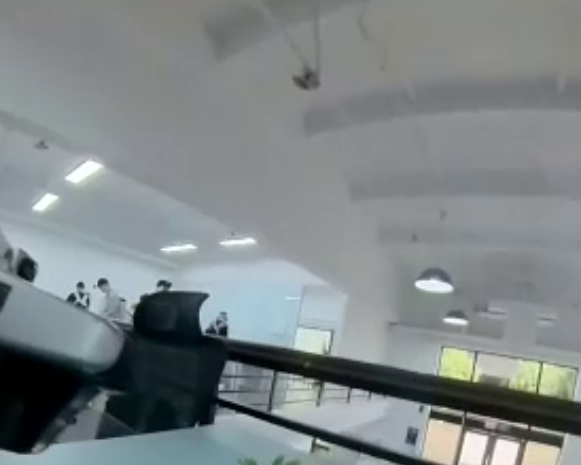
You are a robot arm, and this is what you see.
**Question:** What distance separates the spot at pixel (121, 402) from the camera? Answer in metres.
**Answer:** 0.90 metres

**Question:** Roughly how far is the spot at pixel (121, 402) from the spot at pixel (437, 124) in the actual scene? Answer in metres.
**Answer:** 3.93 metres

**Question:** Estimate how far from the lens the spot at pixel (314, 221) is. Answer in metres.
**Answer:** 4.70 metres

